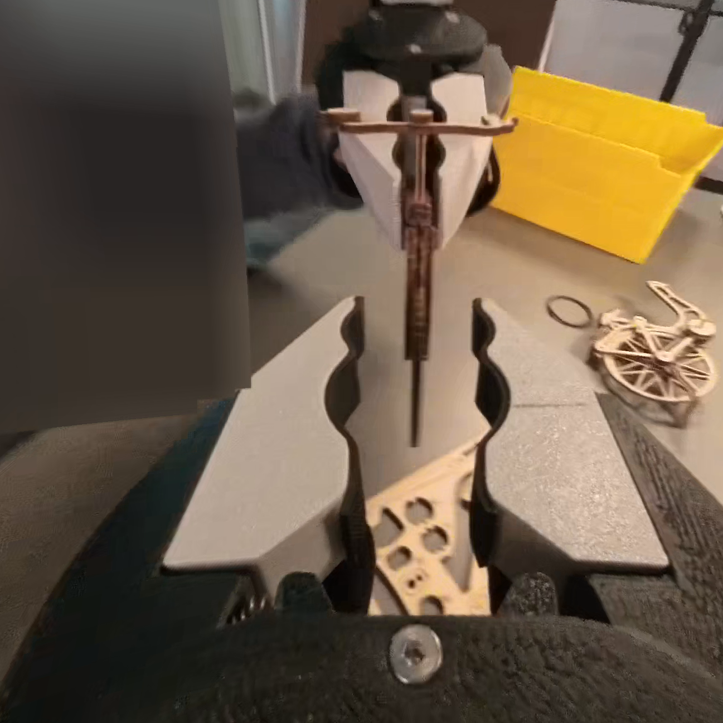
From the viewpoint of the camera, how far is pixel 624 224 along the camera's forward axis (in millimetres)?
391

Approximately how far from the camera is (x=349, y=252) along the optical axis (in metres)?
0.416

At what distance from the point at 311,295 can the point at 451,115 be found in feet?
0.676

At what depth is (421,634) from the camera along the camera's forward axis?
0.053 meters

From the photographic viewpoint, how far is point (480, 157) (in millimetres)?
175

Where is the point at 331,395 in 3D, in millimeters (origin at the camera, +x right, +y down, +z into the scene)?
(-5, 7, 98)

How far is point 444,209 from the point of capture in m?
0.161

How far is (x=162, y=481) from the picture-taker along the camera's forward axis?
0.082 meters

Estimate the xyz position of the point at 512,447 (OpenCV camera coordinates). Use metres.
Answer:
(0.028, 0.015, 0.079)

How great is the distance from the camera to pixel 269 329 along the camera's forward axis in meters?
0.336

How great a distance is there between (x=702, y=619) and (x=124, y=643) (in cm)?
7.2

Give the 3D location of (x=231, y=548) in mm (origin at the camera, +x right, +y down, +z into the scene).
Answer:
(-18, 27, 70)

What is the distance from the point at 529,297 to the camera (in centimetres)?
36.9

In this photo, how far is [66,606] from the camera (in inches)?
2.58
